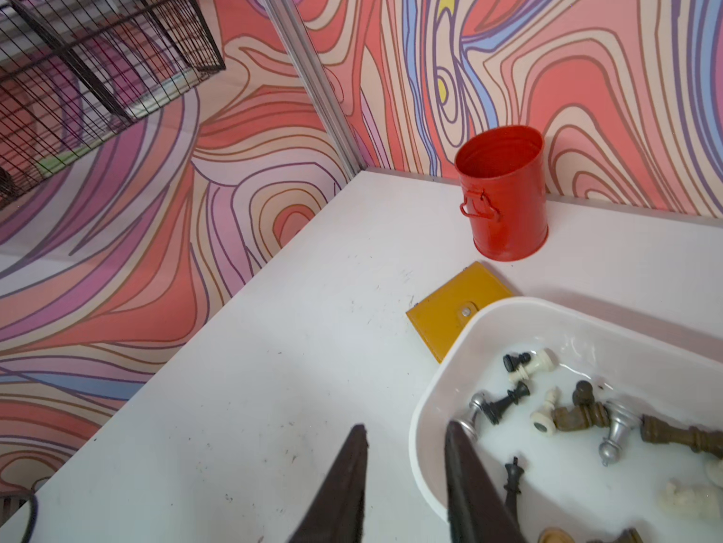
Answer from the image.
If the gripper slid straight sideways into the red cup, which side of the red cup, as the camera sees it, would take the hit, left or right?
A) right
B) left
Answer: B)
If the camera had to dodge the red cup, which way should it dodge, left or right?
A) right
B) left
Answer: B)
